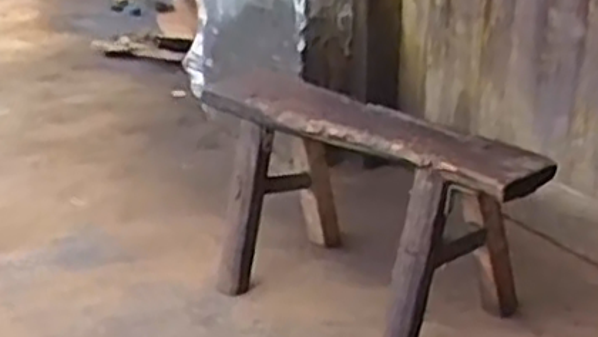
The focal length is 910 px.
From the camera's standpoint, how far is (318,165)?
1347 mm

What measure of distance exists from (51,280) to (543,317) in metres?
0.705

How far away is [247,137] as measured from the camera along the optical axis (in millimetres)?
1273

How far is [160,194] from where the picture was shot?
1687 millimetres

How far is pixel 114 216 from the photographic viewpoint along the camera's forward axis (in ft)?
5.238

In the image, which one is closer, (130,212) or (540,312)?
(540,312)

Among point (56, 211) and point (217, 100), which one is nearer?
point (217, 100)

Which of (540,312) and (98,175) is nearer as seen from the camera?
(540,312)

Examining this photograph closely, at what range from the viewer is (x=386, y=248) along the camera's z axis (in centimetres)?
144.3

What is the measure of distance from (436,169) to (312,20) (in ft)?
2.276

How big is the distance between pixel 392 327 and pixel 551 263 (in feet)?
1.441

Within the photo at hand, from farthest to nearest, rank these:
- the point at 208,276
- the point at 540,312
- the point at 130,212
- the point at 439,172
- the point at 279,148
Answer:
the point at 279,148 → the point at 130,212 → the point at 208,276 → the point at 540,312 → the point at 439,172

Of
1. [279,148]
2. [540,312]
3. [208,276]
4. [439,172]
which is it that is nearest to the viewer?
[439,172]

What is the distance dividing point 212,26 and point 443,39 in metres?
0.524

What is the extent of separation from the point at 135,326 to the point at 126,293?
0.286 ft

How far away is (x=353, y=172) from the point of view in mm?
1676

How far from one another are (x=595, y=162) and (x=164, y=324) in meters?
0.654

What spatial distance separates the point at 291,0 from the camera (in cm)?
167.2

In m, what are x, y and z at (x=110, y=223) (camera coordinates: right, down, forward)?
(-0.320, 0.095, 1.570)

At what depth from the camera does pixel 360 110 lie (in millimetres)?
1206

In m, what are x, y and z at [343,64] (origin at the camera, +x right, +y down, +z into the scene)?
(0.084, -0.195, 1.709)

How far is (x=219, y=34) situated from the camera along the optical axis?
189.1 cm

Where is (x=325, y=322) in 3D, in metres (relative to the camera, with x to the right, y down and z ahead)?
(0.036, 0.210, 1.235)
